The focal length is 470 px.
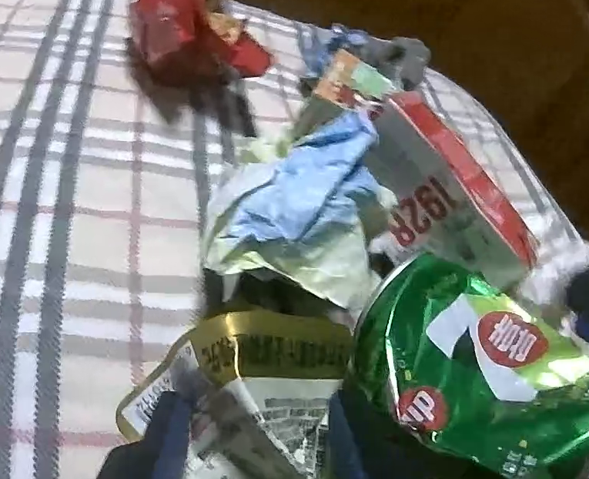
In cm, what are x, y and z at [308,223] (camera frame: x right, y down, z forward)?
(0.4, -0.5, 14.2)

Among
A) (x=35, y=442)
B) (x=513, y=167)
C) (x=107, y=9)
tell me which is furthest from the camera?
(x=513, y=167)

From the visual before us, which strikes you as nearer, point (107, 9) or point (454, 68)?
point (107, 9)

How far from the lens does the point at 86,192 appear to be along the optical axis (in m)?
0.174

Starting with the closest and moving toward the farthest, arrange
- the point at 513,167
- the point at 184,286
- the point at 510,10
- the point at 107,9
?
the point at 184,286, the point at 107,9, the point at 513,167, the point at 510,10

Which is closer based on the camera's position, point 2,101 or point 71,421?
point 71,421

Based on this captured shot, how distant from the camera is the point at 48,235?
0.510 ft

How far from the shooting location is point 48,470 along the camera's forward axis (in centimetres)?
10.9

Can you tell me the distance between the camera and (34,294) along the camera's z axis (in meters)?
0.140

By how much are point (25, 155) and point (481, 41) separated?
72.5cm

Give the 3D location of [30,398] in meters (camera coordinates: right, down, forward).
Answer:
(-0.076, 0.045, 0.119)

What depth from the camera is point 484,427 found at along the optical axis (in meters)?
0.109

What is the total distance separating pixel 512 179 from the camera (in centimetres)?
33.6

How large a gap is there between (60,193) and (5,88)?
7.6cm

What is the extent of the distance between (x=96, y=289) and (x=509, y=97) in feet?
2.349

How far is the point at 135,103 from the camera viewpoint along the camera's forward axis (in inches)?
8.63

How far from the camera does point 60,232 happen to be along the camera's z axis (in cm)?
15.8

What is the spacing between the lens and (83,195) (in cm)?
17.3

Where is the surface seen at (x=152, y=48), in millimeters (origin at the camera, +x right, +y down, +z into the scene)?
(-61, -85, 195)

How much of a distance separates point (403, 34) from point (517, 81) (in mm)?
226

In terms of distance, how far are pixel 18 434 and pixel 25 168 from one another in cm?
10.6

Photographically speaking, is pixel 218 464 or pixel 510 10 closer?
pixel 218 464

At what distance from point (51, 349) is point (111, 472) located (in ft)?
0.209
